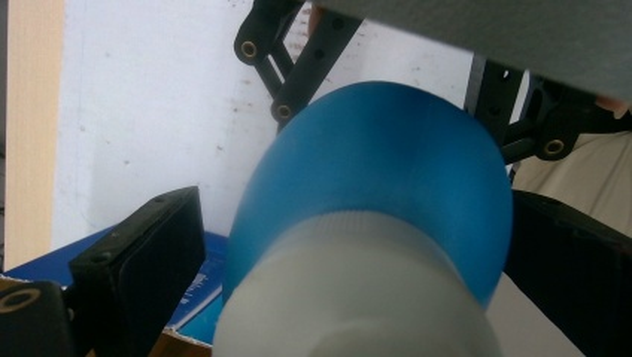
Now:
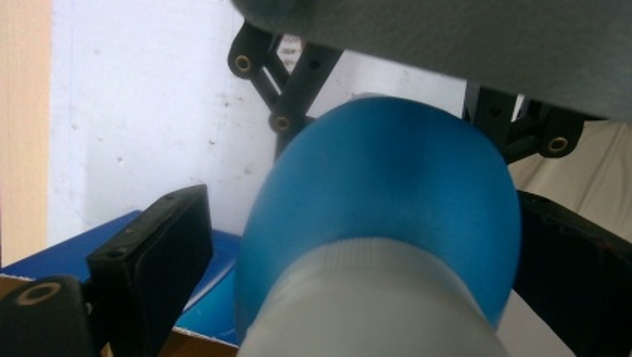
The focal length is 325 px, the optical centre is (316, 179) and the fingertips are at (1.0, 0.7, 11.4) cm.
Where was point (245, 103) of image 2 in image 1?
[254, 109]
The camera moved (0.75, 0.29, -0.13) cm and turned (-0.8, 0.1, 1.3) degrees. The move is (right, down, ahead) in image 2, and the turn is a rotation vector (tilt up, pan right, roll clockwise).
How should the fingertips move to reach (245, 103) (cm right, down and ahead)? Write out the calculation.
In image 1: (254, 109)
Lens distortion: small
Corrected for the turn = (254, 109) rotated by (0.8, -0.1, -1.3) degrees = (252, 106)
Disparity in x = 252 - 245 = 7 px, too small to triangulate
Depth: about 34.9 cm
Right of the camera = (x - centre x) * depth / focal length = (245 - 316) * 34.9 / 325 = -7.6 cm
Down from the camera = (y - centre y) * depth / focal length = (103 - 179) * 34.9 / 325 = -8.2 cm
From the fingertips = (right, down, depth) - fingertips = (-7.6, -8.2, 34.9) - (1.0, 0.7, 11.4) = (-8.6, -8.9, 23.5) cm
Would the fingertips close on that exact spot? no
